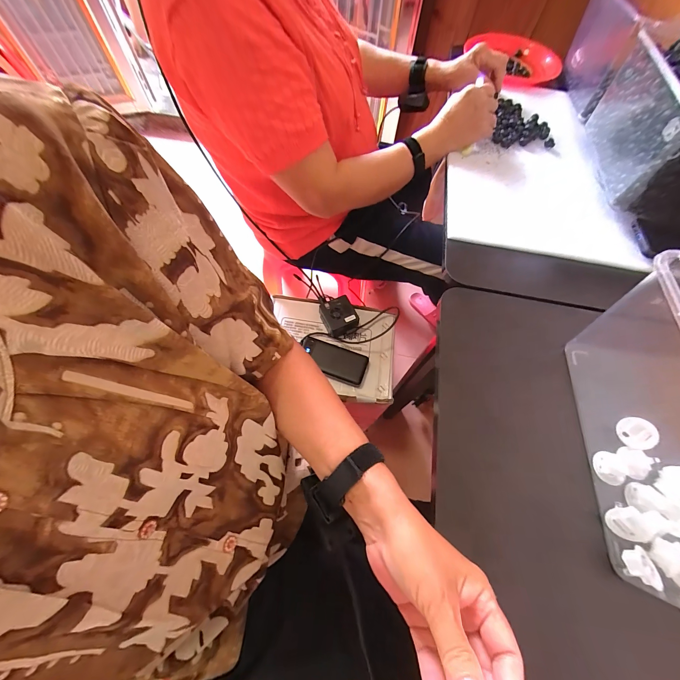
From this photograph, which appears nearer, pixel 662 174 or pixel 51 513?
pixel 51 513

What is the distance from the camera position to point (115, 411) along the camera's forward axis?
0.552ft

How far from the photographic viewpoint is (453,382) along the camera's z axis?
1.101 ft

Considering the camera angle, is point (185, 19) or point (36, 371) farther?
point (185, 19)

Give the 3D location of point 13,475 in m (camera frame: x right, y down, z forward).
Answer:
(-0.161, 0.067, 0.142)

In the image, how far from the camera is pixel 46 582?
158 millimetres

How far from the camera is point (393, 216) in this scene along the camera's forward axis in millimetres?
740

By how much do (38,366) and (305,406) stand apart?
20.1cm

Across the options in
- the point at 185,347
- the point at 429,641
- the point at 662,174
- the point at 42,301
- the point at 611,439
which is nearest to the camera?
the point at 42,301

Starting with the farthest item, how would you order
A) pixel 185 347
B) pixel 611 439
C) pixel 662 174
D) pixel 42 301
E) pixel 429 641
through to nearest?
1. pixel 662 174
2. pixel 611 439
3. pixel 429 641
4. pixel 185 347
5. pixel 42 301

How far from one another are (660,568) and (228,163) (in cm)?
77.6

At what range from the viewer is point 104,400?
16.3 cm

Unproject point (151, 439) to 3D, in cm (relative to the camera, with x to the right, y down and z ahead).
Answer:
(-12.3, 6.5, 18.7)

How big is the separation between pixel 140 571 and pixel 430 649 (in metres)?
0.218

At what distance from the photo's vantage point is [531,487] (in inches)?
12.09

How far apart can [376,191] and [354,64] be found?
248 mm

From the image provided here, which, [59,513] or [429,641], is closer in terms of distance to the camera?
[59,513]

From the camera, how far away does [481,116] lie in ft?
1.729

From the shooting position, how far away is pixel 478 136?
1.823ft

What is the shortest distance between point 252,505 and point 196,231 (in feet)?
0.852

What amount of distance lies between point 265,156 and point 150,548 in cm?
49.4

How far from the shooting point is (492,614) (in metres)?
0.203

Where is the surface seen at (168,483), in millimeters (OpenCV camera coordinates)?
(-124, 104, 207)
